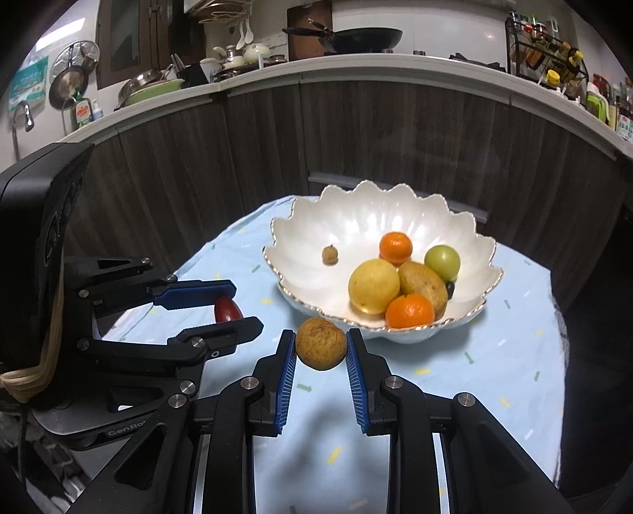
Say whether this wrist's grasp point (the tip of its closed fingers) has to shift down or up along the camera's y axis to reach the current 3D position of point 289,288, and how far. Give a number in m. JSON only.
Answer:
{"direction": "up", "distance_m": 0.021}

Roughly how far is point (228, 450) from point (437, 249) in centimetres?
28.9

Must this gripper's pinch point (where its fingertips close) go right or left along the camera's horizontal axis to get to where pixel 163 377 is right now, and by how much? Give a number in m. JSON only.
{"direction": "left", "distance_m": 0.072}

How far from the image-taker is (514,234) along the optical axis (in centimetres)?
51.6

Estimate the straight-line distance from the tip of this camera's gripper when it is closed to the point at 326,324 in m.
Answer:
0.019

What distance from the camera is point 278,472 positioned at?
0.485ft

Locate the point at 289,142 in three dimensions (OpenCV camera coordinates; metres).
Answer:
(-0.104, -0.441, 0.735)

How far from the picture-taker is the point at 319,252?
0.343 meters

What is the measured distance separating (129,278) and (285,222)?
0.738 feet

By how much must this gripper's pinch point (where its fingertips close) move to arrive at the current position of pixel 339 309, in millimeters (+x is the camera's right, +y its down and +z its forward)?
(21, 4, 141)

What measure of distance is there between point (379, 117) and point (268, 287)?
0.542 m

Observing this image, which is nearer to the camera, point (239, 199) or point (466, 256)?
point (466, 256)

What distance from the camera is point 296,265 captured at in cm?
30.4

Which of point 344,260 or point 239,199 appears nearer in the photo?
point 344,260

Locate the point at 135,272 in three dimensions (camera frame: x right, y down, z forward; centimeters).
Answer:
(-12.5, 0.0, 13.1)

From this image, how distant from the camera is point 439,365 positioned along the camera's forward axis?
0.211 metres

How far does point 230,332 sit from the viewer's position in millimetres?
129

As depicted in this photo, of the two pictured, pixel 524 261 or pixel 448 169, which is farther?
pixel 448 169

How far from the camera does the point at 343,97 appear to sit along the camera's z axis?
54.7 cm

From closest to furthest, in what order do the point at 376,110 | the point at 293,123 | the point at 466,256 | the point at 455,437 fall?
the point at 455,437, the point at 466,256, the point at 376,110, the point at 293,123

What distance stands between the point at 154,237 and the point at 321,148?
65.1 centimetres

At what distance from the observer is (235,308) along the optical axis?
0.154 metres

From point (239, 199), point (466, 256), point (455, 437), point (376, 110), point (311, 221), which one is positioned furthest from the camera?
point (239, 199)

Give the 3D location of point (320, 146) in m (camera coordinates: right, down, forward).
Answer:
(0.002, -0.394, 0.693)

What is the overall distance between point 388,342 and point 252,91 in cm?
87.5

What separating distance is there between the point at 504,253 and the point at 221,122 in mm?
1011

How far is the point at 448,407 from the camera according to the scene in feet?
0.215
